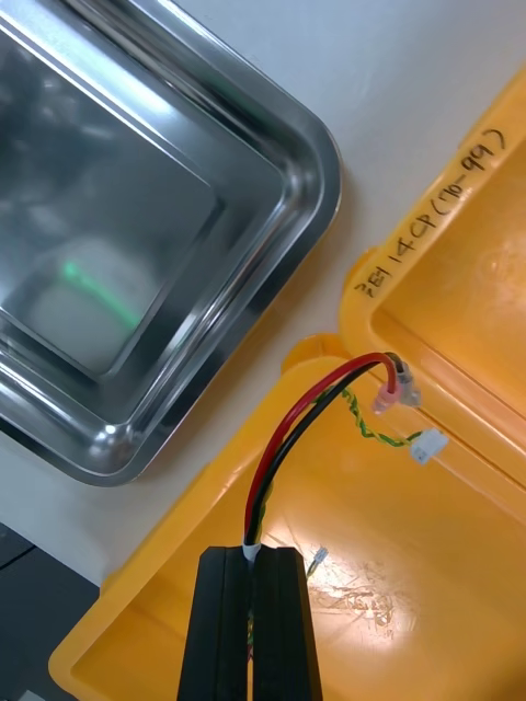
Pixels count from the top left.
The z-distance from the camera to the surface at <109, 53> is 22 centimetres.
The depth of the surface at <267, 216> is 24 centimetres.
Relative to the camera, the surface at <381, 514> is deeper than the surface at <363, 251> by 5 centimetres.
